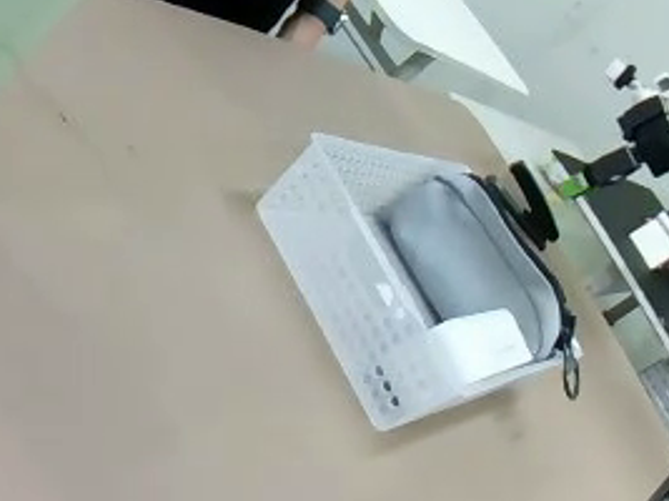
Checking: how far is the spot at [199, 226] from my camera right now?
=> ~0.596 metres.
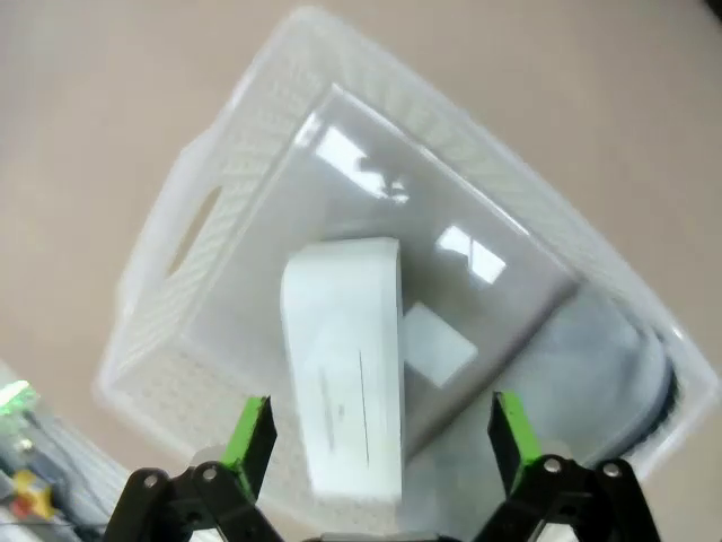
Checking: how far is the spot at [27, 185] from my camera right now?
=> ~0.236 metres.
